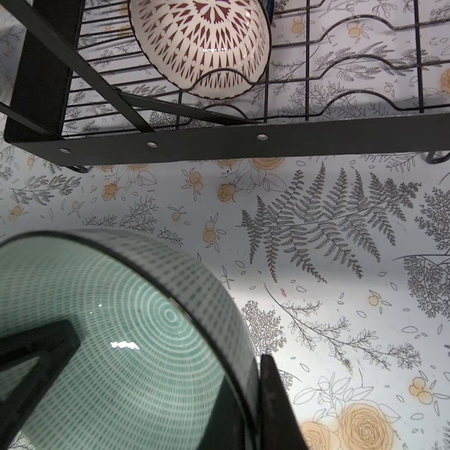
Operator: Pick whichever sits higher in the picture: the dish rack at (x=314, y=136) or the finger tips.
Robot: The dish rack at (x=314, y=136).
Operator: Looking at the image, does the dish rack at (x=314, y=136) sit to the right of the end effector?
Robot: Yes.
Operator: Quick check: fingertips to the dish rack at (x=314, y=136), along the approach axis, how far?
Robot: About 0.129 m.
